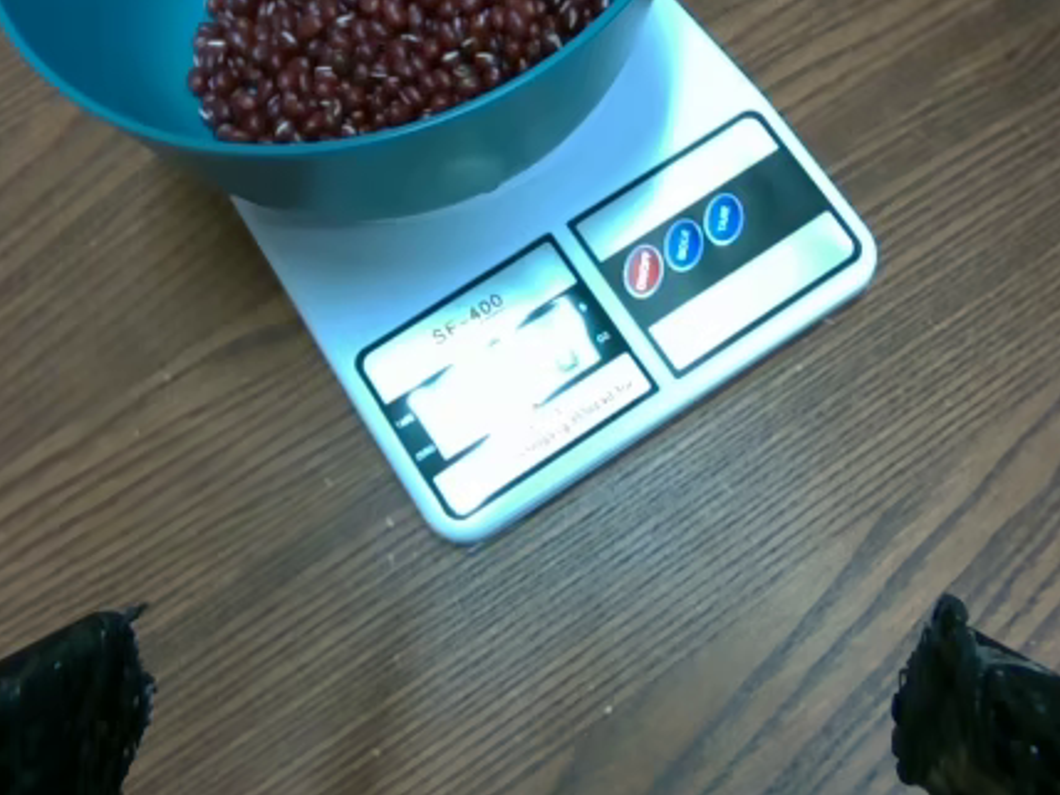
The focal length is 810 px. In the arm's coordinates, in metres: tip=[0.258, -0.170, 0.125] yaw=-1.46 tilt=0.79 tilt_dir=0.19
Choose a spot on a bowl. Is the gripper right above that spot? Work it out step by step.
Bowl: pixel (365, 157)
Spot straight below the gripper: (574, 658)
Offset right in the picture ≈ -0.037 m
Offset up in the picture ≈ 0.094 m
Picture right, in the arm's axes = (cos(yaw), sin(yaw)) = (cos(-1.46), sin(-1.46)) = (0.111, -0.994)
Picture up, in the arm's axes = (-sin(yaw), cos(yaw)) = (0.994, 0.111)
Move = offset right × picture right + offset up × picture up = -0.037 × (0.111, -0.994) + 0.094 × (0.994, 0.111) = (0.089, 0.047) m
Target = tip + move = (0.258, -0.170) + (0.089, 0.047) = (0.347, -0.123) m
Length of the move = √(0.089² + 0.047²) = 0.101 m
Lined up (within 0.02 m)? 0.101 ≥ 0.02, so no
